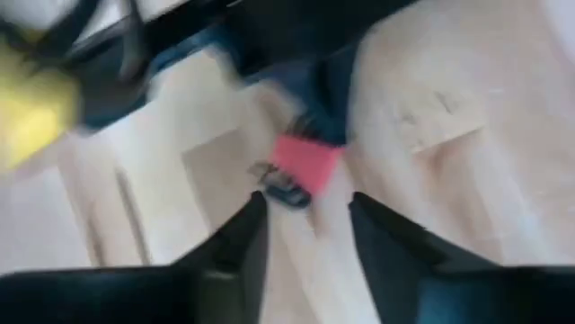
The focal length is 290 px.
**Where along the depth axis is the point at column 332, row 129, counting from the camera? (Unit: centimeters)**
about 15.1 cm

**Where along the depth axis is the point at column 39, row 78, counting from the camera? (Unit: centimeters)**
about 8.6 cm

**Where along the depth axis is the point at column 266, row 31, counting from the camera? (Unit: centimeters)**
about 10.0 cm

